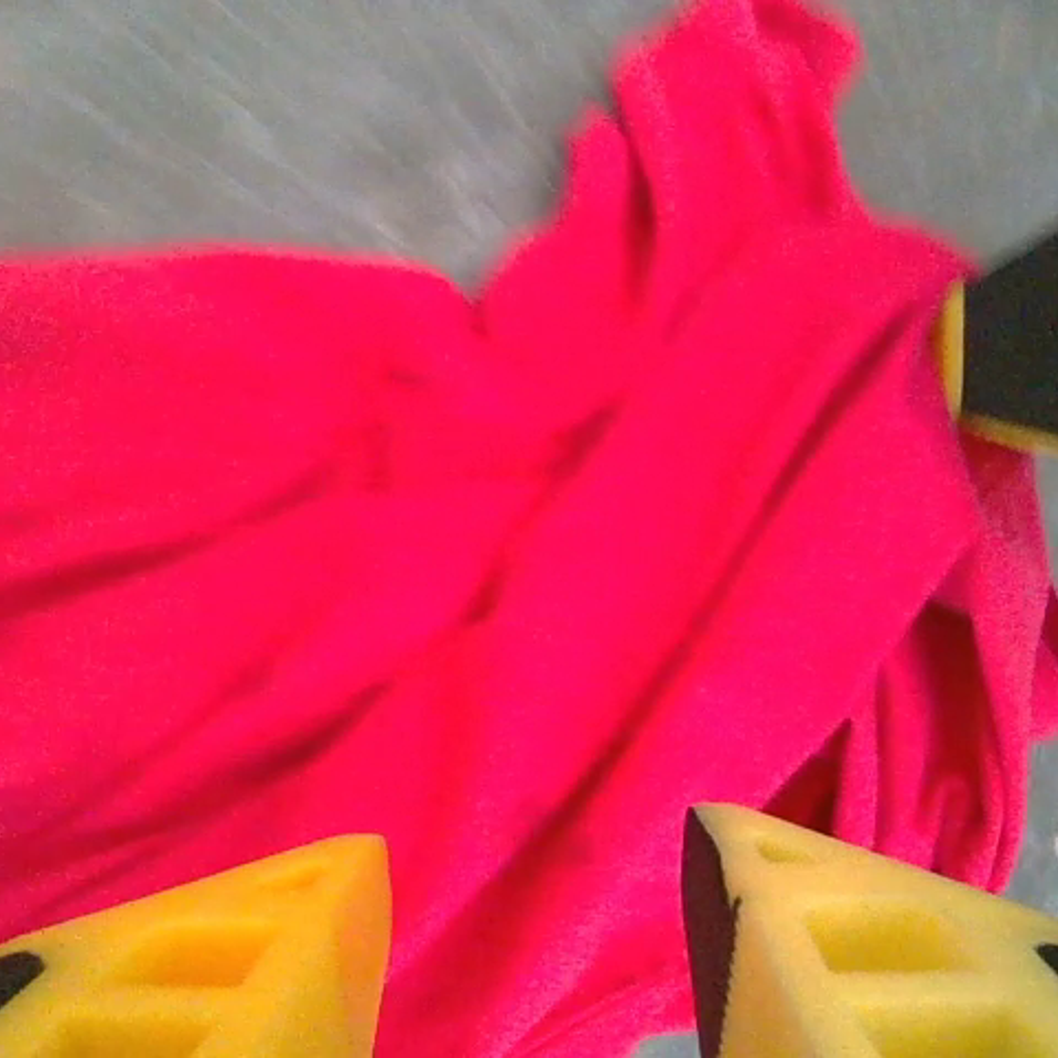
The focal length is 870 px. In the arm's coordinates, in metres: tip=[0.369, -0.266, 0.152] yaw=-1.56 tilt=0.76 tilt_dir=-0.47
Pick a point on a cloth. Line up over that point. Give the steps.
Cloth: at (236, 556)
Spot straight below the gripper: (341, 782)
Error right in the image ≈ -0.024 m
Error up in the image ≈ 0.051 m
Image right, in the arm's axes = (cos(yaw), sin(yaw)) = (cos(-1.56), sin(-1.56)) = (0.011, -1.000)
Image up, in the arm's axes = (-sin(yaw), cos(yaw)) = (1.000, 0.011)
Move = error right × image right + error up × image up = -0.024 × (0.011, -1.000) + 0.051 × (1.000, 0.011) = (0.051, 0.025) m
Goal = tip + move = (0.369, -0.266) + (0.051, 0.025) = (0.420, -0.241) m
Distance to move = √(0.051² + 0.025²) = 0.057 m
Lined up before moving (within 0.02 m)? 0.057 ≥ 0.02, so no
